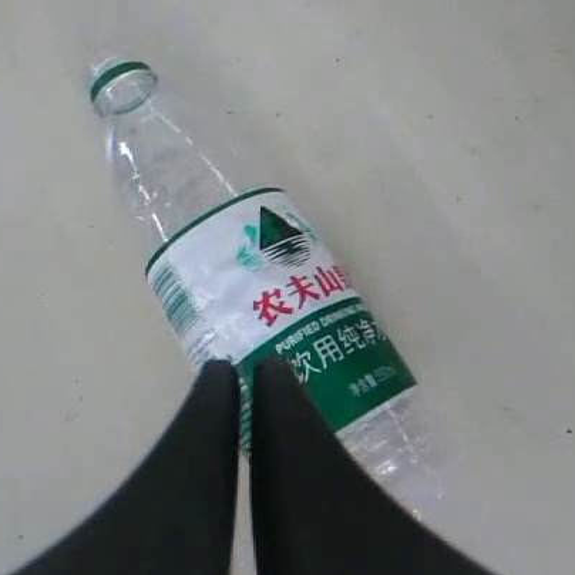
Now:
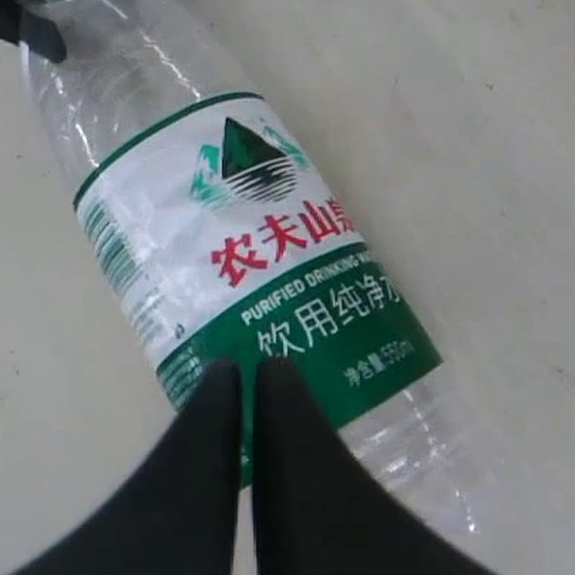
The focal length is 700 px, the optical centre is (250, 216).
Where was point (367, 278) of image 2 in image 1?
[363, 322]
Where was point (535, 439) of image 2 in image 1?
[482, 445]
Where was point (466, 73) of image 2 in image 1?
[434, 183]
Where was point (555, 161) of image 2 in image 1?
[496, 248]
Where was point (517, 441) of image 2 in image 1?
[469, 447]
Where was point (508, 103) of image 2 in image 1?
[464, 206]
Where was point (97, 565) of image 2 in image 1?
on the gripper
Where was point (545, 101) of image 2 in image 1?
[489, 206]
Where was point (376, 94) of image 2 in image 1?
[371, 194]
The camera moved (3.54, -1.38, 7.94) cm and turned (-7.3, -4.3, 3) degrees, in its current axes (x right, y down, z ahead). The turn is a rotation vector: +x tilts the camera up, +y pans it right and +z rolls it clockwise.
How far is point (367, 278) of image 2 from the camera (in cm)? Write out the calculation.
Match in image 1: (363, 322)
Lens distortion: small
With the camera's turn undone = (363, 322) rotated by (7.3, 4.3, -3) degrees = (419, 225)
Shift in y = 225 - 278 = -53 px
Pixels from centre = 225 - 216 = 9 px
Depth = (focal length × move down - pixels from centre × move ahead) / shift = (700 × (-1.38) - 9 × 7.94) / (-53) = (-966 - 71.46) / (-53) = -1037.46 / (-53) = 19.6 cm
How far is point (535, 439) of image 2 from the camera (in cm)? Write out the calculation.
Match in image 1: (482, 445)
Lens distortion: small
With the camera's turn undone = (482, 445) rotated by (7.3, 4.3, -3) degrees = (543, 341)
Shift in y = 341 - 439 = -98 px
Pixels from centre = 341 - 216 = 125 px
Depth = (focal length × move down - pixels from centre × move ahead) / shift = (700 × (-1.38) - 125 × 7.94) / (-98) = (-966 - 992.5) / (-98) = -1958.5 / (-98) = 20.0 cm
